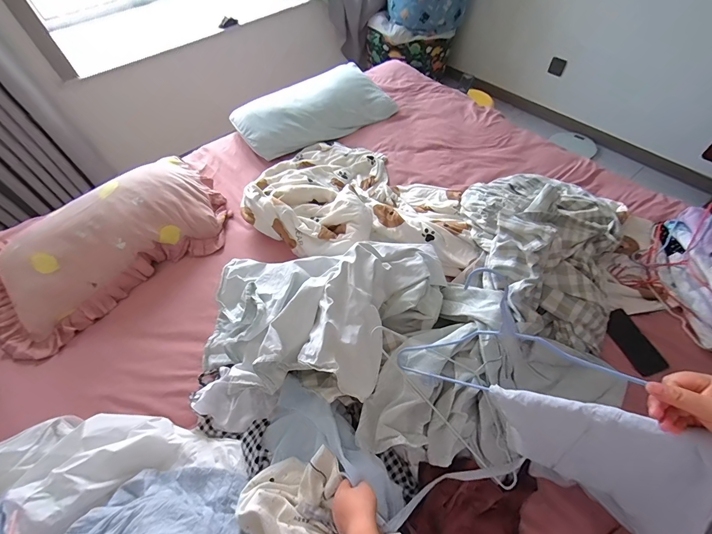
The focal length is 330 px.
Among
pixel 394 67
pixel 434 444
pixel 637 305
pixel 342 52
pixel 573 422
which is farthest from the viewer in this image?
pixel 342 52

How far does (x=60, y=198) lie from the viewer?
177.1 cm

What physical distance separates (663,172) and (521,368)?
2046 mm

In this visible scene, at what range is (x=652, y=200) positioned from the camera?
1085 mm

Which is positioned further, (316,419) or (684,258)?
(684,258)

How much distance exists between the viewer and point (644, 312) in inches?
34.68

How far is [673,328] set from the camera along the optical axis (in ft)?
2.792

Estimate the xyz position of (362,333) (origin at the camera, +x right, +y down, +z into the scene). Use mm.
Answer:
(12, 135, 683)

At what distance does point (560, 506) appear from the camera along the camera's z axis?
65.2 centimetres

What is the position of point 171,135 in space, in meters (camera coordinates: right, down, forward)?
(-1.136, -0.810, 2.059)

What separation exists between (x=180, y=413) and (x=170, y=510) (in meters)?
0.320

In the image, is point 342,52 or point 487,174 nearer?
point 487,174

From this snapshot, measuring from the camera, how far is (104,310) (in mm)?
971

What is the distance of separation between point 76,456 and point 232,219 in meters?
0.751

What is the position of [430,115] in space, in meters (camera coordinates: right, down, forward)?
(0.338, -0.686, 1.510)

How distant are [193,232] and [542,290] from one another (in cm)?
102.5

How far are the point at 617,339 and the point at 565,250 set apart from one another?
0.885ft

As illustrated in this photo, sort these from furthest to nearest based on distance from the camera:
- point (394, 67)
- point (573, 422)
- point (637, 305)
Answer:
point (394, 67)
point (637, 305)
point (573, 422)

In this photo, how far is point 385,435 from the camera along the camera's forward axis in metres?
0.643

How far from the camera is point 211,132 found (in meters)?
2.194

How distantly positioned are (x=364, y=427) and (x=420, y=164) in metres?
0.983

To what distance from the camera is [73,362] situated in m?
0.888
